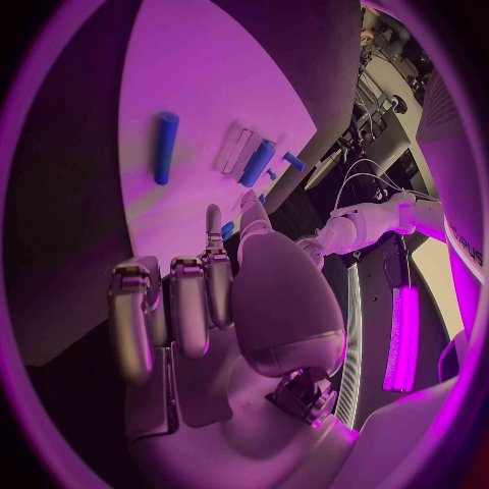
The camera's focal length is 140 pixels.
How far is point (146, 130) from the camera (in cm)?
7.3
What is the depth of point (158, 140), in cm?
7.7
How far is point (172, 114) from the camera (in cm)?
7.4
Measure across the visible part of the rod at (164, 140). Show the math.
Actual span ≈ 4.8 cm
Edge pixels: (157, 183), (170, 112)
Span in pixels = √((170 - 157)² + (183 - 112)²) = 72 px
